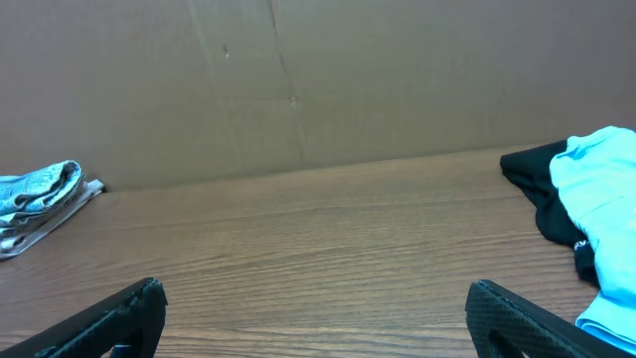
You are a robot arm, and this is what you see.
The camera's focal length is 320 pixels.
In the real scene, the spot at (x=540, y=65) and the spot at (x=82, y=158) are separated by 94 centimeters, point to point.
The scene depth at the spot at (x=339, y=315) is 32 centimeters.
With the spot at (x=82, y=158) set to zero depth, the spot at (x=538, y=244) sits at -39 centimeters.
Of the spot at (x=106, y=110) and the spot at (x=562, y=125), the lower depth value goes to the spot at (x=562, y=125).
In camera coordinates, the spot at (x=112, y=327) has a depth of 7 centimeters.
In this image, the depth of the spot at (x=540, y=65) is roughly 52 centimeters.
